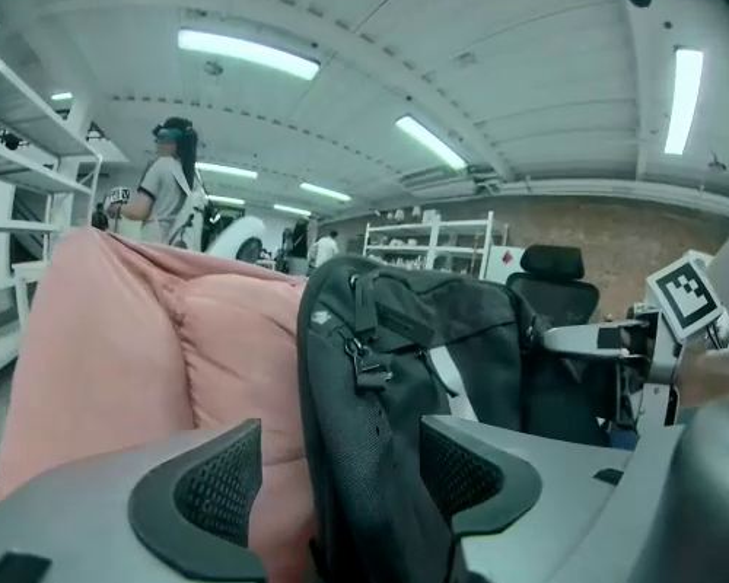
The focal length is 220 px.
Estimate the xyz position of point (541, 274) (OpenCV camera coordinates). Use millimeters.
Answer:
(995, -111, 1091)

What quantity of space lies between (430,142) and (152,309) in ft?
10.112

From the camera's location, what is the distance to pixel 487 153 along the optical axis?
2679 millimetres

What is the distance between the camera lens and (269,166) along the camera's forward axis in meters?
4.307

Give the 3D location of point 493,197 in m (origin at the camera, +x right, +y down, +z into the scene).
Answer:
(2.265, -1.659, 3.537)

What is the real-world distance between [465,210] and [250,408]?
459.4 cm

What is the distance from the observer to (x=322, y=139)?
323.6cm

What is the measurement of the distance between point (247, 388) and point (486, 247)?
3494 millimetres

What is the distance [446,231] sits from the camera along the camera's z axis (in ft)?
12.916

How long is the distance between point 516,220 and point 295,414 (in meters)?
4.165

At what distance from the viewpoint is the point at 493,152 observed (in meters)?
2.726

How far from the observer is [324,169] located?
4.392 meters

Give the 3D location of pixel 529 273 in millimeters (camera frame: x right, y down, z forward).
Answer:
(964, -121, 1156)

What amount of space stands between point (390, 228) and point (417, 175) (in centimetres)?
123.3

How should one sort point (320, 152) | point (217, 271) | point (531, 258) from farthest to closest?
1. point (320, 152)
2. point (531, 258)
3. point (217, 271)

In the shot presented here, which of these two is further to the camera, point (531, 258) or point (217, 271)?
point (531, 258)

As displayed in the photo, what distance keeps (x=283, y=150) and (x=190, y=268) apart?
4.509 meters

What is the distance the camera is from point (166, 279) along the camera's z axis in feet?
0.577

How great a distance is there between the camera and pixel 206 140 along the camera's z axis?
305.9 centimetres

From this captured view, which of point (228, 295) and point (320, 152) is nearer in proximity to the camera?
point (228, 295)

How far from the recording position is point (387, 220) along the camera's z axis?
16.463 feet

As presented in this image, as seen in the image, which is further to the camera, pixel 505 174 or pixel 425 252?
pixel 425 252

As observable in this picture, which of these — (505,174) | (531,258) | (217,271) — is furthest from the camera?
(505,174)
